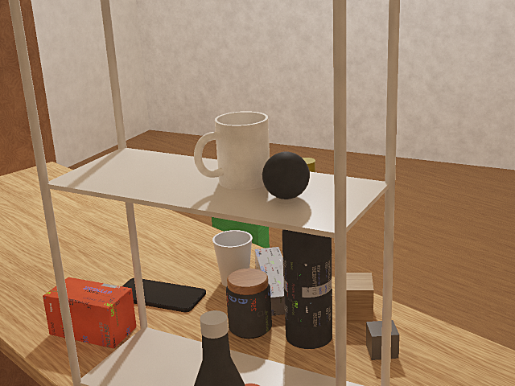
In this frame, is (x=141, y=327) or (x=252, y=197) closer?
(x=252, y=197)

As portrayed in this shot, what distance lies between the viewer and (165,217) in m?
1.64

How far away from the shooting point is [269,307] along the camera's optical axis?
45.41 inches

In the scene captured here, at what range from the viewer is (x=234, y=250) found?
50.24 inches

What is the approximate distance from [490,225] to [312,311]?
262.6 centimetres

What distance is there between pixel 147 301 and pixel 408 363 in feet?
1.54

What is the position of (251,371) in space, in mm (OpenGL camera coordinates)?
(-9, -267, -1060)

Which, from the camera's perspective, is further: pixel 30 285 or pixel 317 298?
pixel 30 285

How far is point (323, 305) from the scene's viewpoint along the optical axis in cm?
109.7

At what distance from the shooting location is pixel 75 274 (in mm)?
1394

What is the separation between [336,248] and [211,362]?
0.19 metres

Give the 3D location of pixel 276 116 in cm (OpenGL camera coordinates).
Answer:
(12.9, 52.4, -483.6)

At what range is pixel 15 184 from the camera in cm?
190.1

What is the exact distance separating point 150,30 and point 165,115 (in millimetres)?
627

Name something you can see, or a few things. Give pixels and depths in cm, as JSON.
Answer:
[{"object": "jar", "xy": [249, 303], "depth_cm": 112.3}, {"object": "cup", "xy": [232, 254], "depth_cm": 128.0}]

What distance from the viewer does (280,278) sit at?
4.147 ft

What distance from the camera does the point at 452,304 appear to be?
2818 mm

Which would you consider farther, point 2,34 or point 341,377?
point 2,34
